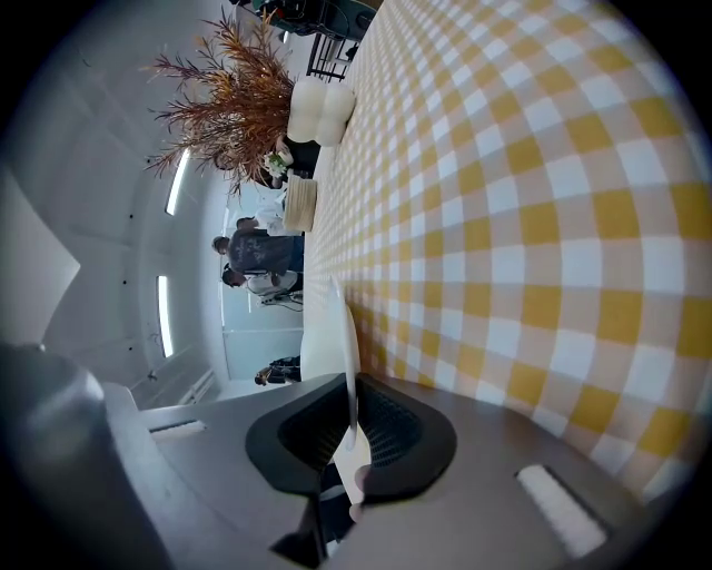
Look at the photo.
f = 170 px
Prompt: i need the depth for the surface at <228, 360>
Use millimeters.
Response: Roughly 2820 mm.

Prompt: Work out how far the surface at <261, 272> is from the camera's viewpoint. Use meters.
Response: Roughly 1.520 m.

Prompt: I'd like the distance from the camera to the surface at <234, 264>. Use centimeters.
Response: Roughly 136.4 cm.

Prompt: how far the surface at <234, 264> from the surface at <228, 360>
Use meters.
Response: Roughly 2.706 m.

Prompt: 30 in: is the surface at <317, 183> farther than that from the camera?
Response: No.

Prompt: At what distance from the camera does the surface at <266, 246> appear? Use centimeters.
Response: Roughly 143.7 cm.

